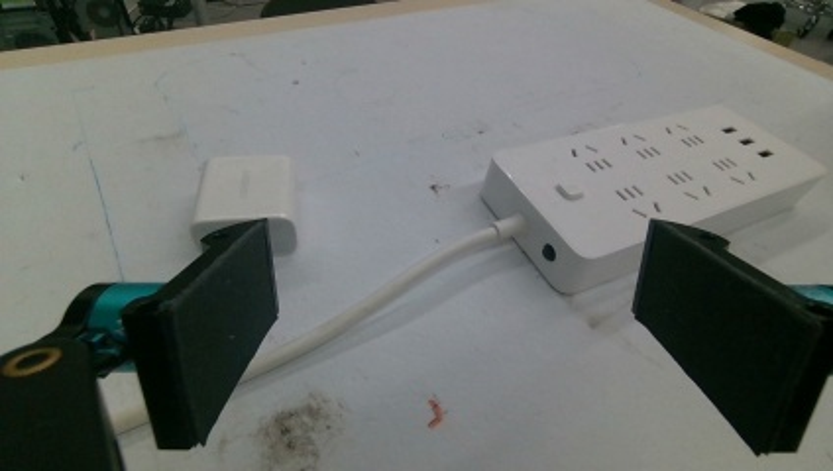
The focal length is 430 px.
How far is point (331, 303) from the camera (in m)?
0.201
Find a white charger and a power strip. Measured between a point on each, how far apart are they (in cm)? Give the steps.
White charger: pixel (246, 183), depth ~ 21.1 cm
Power strip: pixel (692, 169), depth ~ 25.8 cm
Offset across the image ~ 25.2 cm
Depth offset = 25.8 - 21.1 = 4.7 cm
Distance = sqrt(offset across the image**2 + depth offset**2) = sqrt(25.2**2 + 4.7**2) = 25.6 cm
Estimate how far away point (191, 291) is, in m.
0.068
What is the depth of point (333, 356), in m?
0.184
